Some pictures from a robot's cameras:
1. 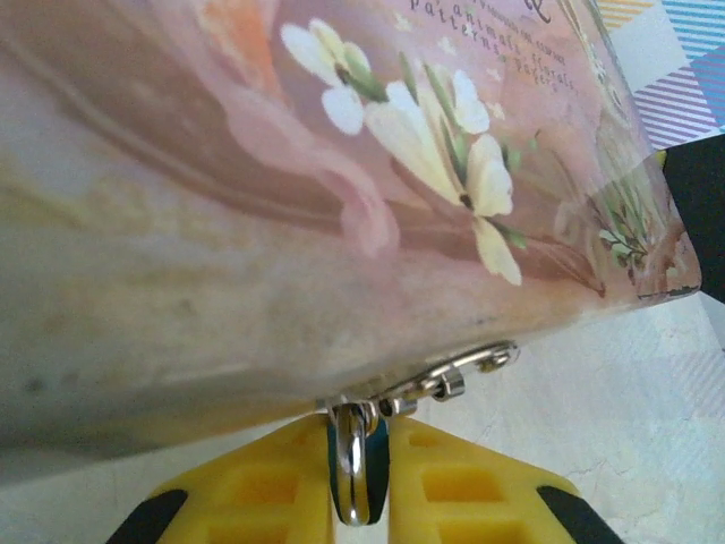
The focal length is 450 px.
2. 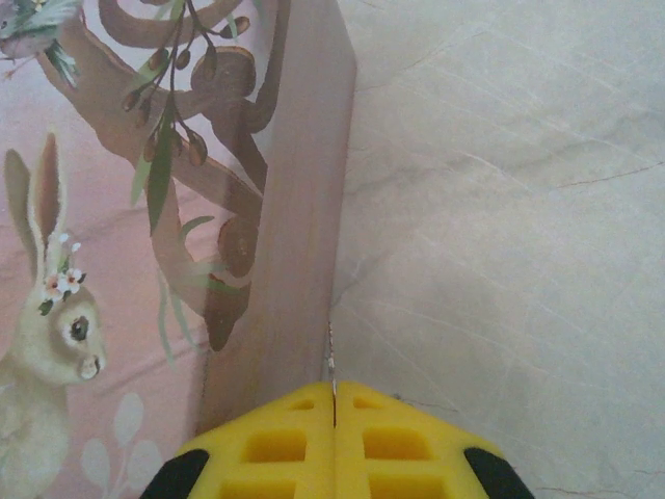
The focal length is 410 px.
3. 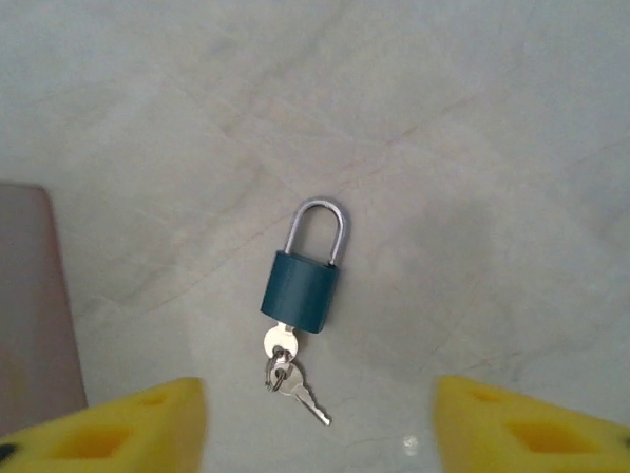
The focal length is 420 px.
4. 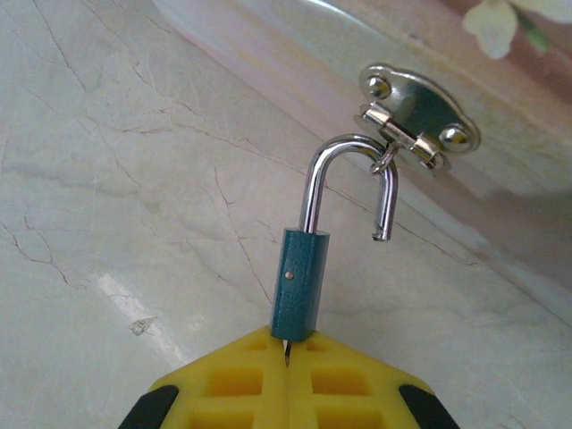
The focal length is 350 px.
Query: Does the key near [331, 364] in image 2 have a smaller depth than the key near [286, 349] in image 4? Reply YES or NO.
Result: NO
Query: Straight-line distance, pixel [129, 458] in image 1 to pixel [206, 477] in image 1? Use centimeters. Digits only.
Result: 3.8
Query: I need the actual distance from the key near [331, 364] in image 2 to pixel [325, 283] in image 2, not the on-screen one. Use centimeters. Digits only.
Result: 3.0
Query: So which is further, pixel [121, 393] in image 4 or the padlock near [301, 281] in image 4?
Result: pixel [121, 393] in image 4
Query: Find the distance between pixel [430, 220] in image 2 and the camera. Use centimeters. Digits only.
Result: 14.9
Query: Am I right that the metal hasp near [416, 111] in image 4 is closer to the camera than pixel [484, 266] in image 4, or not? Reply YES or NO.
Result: YES
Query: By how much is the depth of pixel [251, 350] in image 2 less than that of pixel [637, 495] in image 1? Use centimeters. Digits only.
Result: 16.2
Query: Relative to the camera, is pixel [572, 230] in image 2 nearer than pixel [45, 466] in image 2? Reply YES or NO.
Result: NO
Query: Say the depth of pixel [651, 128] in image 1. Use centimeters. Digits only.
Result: 58.2
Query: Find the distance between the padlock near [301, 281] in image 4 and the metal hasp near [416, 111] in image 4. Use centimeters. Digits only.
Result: 4.1
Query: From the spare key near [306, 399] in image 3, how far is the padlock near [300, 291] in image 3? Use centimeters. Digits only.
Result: 4.5
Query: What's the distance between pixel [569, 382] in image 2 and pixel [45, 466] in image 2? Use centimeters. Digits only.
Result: 14.1
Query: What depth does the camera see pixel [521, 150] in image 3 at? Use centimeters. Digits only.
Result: 13.8
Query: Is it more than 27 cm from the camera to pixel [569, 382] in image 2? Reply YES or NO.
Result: NO
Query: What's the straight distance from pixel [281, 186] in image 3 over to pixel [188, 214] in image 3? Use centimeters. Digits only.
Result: 4.3
